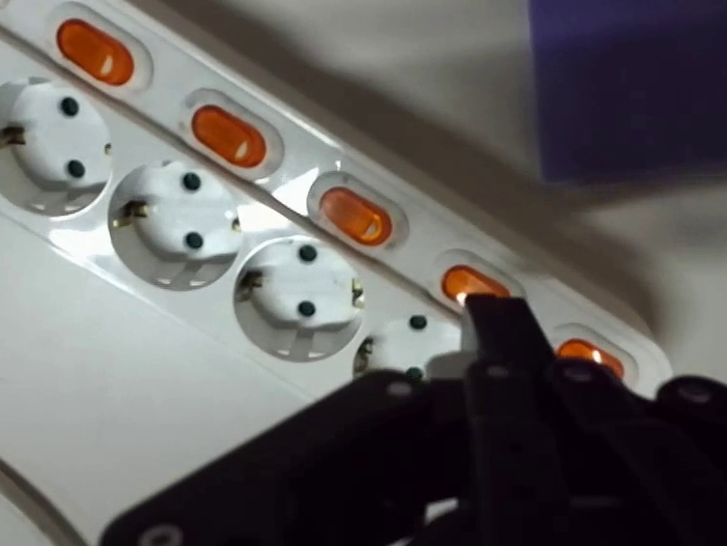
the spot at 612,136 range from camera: 22.4 cm
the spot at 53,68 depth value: 19.4 cm
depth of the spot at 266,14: 21.8 cm
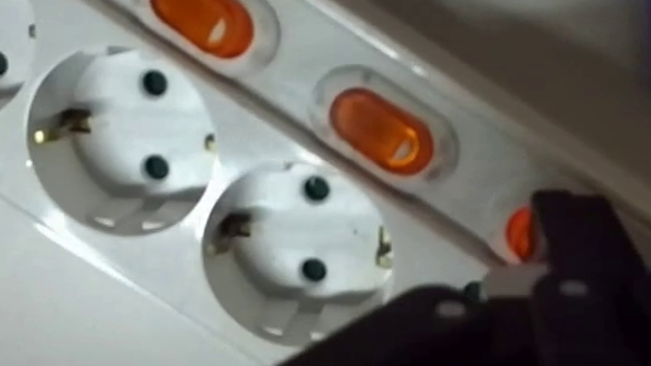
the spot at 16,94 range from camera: 18.5 cm
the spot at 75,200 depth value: 19.4 cm
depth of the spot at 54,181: 19.2 cm
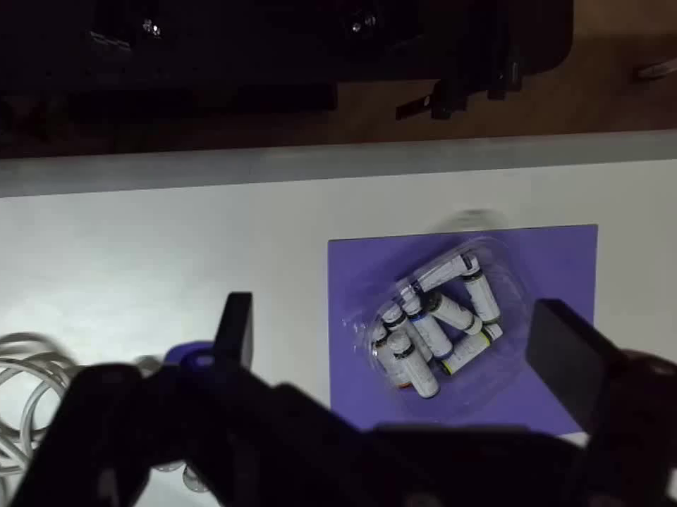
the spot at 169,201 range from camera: 49.0 cm
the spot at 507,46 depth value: 54.7 cm
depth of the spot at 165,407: 10.8 cm
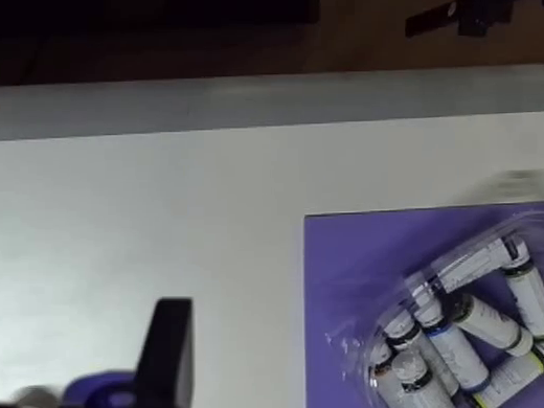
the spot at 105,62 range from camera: 126.0 cm
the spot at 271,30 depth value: 131.1 cm
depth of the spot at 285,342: 54.4 cm
